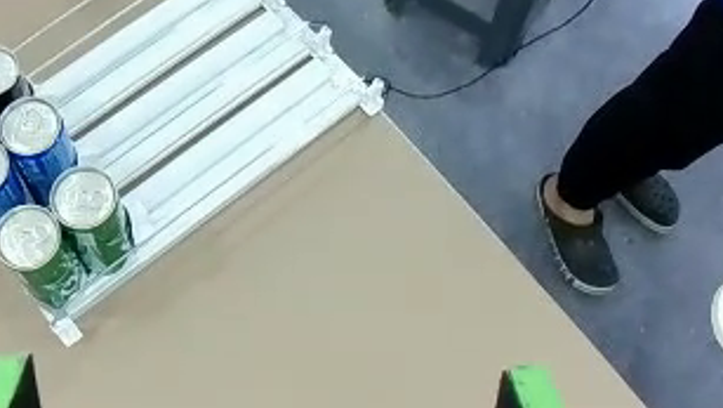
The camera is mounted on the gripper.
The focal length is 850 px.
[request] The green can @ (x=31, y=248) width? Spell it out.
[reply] Five centimetres
